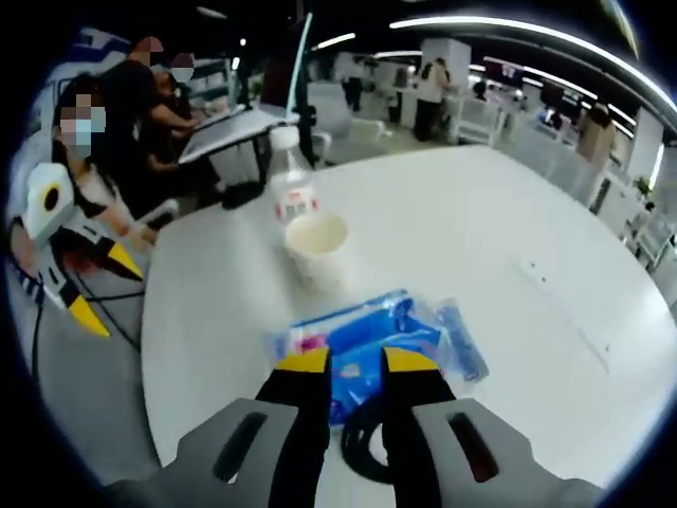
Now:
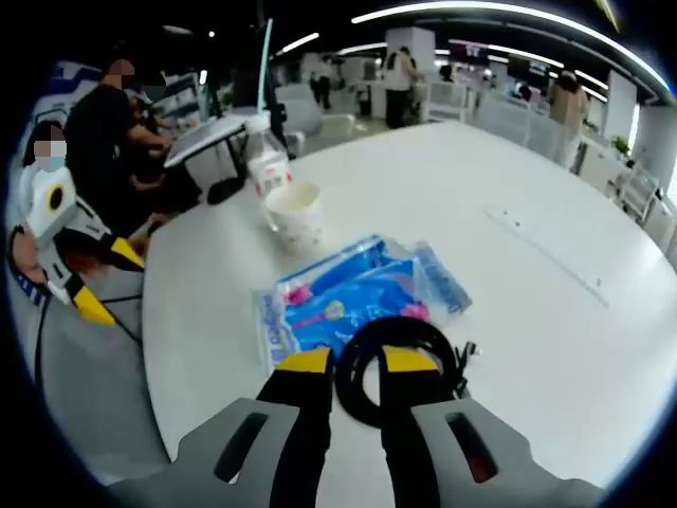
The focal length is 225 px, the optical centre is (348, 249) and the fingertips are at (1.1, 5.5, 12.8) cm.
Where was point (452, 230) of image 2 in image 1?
[479, 282]
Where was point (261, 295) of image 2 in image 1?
[273, 339]
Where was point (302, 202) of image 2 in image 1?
[327, 245]
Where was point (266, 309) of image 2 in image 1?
[276, 354]
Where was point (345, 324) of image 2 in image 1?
[360, 384]
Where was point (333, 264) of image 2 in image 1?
[355, 315]
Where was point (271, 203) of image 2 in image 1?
[292, 238]
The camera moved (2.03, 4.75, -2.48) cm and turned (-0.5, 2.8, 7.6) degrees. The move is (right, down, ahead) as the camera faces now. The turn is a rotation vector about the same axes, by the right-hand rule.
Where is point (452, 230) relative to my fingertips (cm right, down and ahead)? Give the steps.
In image 1: (479, 282)
Lens distortion: too large to triangulate
Depth by eye ≈ 30.5 cm
Right of the camera ≈ 15.3 cm
Down from the camera ≈ -2.8 cm
From the fingertips = (right, down, depth) - fingertips = (15.3, -2.8, 30.5) - (1.1, 5.5, 12.8) = (14.2, -8.3, 17.7) cm
Would the fingertips close on that exact spot? no
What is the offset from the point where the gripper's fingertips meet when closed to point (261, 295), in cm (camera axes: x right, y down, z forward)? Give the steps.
In image 1: (273, 339)
Lens distortion: too large to triangulate
Depth by eye ≈ 22.3 cm
Right of the camera ≈ -9.2 cm
Down from the camera ≈ 5.0 cm
From the fingertips = (right, down, depth) - fingertips = (-9.2, 5.0, 22.3) - (1.1, 5.5, 12.8) = (-10.3, -0.5, 9.5) cm
Would the fingertips close on that exact spot? no
